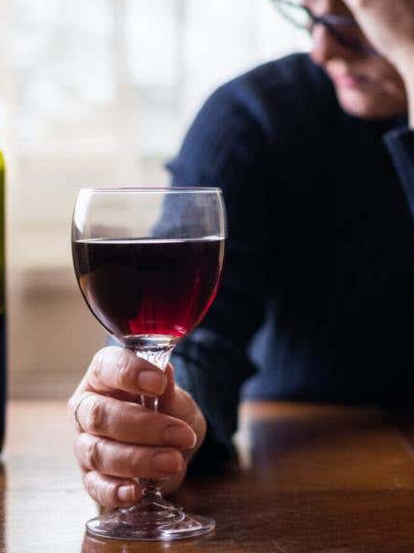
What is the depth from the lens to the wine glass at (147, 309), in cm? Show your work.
Opposite edges: (147, 187), (147, 541)
Physical size parallel to the image plane ~ 24.1 cm
Size in pixels = 541 - 187 = 354 px
Focal length ~ 1130 px
Distance from the camera = focal length * physical size / size in pixels = 1130 * 24.1 / 354 = 76.9 cm
